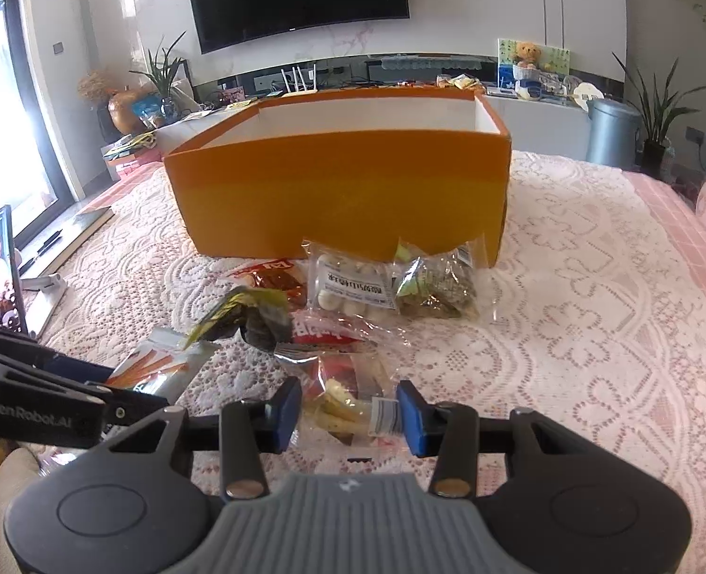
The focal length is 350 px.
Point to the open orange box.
<336, 194>
